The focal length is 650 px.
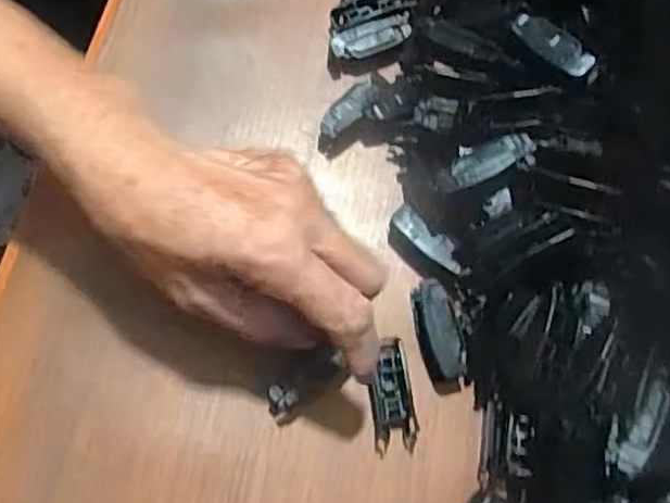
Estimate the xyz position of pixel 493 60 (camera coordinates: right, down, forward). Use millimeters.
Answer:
(81, -99, 334)

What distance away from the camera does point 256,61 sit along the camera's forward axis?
38.0 centimetres

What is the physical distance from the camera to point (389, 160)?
36.3 cm

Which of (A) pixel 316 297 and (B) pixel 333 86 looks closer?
(A) pixel 316 297

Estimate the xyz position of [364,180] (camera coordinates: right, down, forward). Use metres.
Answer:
(0.016, -0.040, 0.362)

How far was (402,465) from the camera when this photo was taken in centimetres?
31.4

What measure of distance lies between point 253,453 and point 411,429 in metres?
0.075

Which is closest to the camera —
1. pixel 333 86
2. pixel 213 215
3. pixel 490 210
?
pixel 213 215

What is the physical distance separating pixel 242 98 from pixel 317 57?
0.172 feet

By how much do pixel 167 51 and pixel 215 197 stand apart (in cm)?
17.1

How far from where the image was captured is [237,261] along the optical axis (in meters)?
0.241

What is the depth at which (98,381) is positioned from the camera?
313 mm

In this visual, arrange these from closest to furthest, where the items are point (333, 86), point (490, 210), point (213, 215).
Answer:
point (213, 215), point (490, 210), point (333, 86)

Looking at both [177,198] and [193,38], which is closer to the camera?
[177,198]

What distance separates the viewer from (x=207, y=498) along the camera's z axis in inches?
11.87

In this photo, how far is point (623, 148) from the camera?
1.017 ft

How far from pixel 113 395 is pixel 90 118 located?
13.7 cm

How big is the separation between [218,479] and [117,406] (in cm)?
5.9

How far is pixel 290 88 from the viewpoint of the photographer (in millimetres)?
374

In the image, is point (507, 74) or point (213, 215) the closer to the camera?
point (213, 215)

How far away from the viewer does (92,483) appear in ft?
0.988

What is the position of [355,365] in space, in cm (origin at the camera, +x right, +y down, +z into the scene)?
(0.8, 4.5, 26.1)

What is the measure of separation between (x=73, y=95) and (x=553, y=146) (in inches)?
8.82
